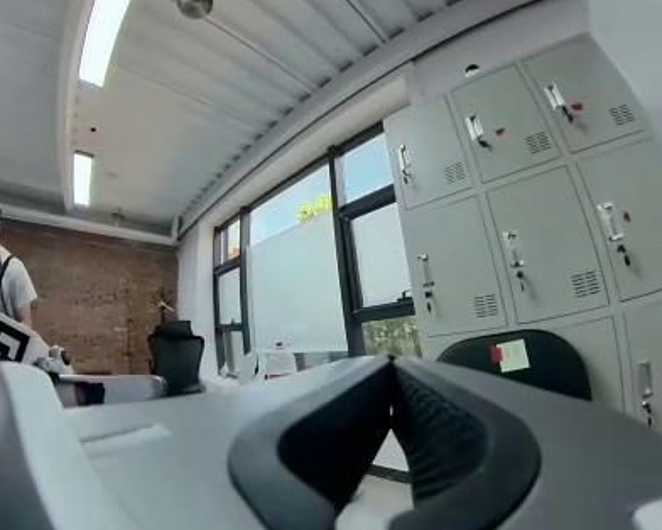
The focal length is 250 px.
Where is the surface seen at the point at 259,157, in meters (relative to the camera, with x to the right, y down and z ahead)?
(-0.764, -1.063, 2.496)

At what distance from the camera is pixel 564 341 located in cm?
47.2

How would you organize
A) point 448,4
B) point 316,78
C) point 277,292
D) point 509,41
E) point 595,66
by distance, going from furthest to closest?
1. point 277,292
2. point 316,78
3. point 448,4
4. point 509,41
5. point 595,66

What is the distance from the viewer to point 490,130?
2.116 ft

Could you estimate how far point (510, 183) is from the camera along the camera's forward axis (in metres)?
0.604

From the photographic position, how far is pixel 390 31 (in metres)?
1.335

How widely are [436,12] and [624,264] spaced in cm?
190.5

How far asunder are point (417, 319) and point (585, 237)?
565 mm

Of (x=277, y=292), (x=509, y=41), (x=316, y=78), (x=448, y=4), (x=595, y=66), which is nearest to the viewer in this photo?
(x=595, y=66)

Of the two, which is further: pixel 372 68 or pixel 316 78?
pixel 316 78

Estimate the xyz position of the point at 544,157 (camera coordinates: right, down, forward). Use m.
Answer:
(0.609, -0.306, 0.528)

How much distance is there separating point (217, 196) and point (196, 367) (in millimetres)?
2050

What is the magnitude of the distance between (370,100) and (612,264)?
1840mm

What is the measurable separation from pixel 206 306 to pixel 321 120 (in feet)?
9.856

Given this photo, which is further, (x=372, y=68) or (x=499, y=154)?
(x=372, y=68)

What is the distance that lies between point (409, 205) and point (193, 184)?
3333 mm

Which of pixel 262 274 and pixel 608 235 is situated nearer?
pixel 608 235

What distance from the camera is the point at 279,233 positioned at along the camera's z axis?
2774 mm

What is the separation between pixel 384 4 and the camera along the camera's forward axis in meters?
1.132

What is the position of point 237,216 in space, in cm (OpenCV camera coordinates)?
(-132.0, -64.3, 355.4)

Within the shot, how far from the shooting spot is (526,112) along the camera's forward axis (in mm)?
558

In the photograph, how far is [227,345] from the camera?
358.0 cm

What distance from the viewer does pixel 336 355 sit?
2078 mm
